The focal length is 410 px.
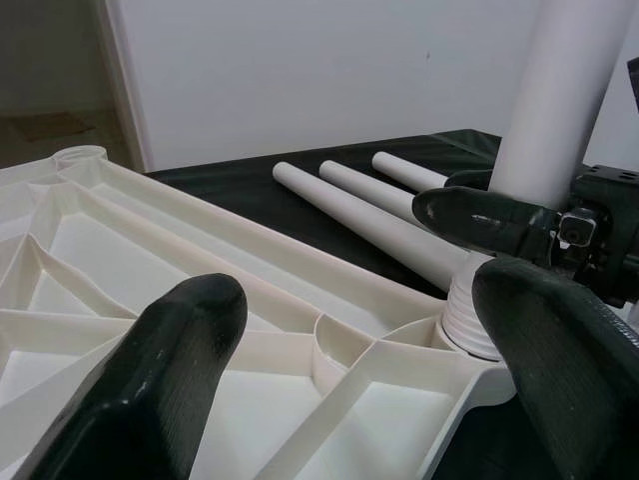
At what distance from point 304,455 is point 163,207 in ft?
0.980

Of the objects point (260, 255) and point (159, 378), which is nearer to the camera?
point (159, 378)

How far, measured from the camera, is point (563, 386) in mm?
71

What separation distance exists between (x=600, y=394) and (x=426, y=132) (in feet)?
2.769

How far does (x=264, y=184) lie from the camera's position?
1.901 feet

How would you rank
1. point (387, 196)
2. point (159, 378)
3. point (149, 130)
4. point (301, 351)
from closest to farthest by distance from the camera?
point (159, 378), point (301, 351), point (387, 196), point (149, 130)

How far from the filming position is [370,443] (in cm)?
20.0

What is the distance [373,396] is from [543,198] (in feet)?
0.432

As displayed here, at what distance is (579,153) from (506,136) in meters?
0.031

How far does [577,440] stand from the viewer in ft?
0.220

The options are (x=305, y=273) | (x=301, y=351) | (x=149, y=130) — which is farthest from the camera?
(x=149, y=130)

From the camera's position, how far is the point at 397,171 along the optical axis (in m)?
0.591

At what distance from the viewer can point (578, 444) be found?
67 millimetres

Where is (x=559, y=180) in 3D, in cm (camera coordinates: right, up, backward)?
(10.3, 2.5, -17.6)

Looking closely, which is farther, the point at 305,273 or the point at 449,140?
the point at 449,140

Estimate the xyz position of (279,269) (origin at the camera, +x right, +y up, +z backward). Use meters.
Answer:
(-0.036, -0.026, -0.337)

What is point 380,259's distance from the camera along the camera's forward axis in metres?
0.372

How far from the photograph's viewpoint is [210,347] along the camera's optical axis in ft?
0.265

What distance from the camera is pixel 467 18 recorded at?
80.3 centimetres

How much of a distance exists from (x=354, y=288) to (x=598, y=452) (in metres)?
0.236

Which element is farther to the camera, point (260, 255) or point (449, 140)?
point (449, 140)

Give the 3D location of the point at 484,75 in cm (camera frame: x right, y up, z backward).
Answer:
(33.3, 33.6, -84.0)

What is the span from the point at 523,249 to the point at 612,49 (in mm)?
87
